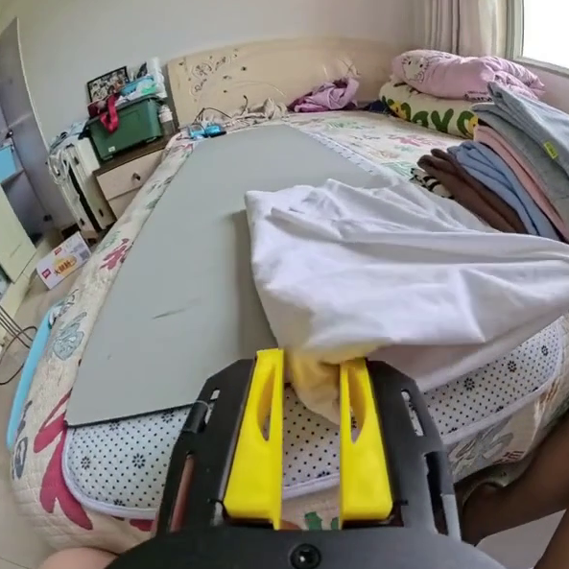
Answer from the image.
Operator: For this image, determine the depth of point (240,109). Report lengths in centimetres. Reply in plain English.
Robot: The depth at point (240,109) is 174.5 cm.
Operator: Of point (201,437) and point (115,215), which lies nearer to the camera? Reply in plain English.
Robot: From the camera's viewpoint, the closer of point (201,437) and point (115,215) is point (201,437).
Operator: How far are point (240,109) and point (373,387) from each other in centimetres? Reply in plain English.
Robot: Straight-line distance, point (240,109) to point (373,387): 212.9 cm.
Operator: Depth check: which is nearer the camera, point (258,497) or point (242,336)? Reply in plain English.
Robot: Checking point (258,497) against point (242,336), the one with less depth is point (258,497).
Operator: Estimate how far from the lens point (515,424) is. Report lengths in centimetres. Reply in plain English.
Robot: The camera sees point (515,424) at a depth of 18.7 cm.
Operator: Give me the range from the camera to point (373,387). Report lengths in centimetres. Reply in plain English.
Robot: Judging by eye, point (373,387) is 9.0 cm from the camera.
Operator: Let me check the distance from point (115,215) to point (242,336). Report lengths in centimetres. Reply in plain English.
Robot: Straight-line distance, point (115,215) to point (242,336): 190.9 cm.
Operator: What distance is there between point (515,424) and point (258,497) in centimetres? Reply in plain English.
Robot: The estimated distance from point (258,497) to point (515,424) is 29.4 cm.
